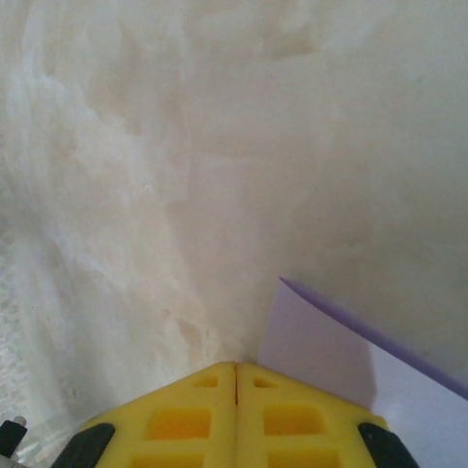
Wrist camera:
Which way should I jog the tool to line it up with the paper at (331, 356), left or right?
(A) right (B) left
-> (A) right
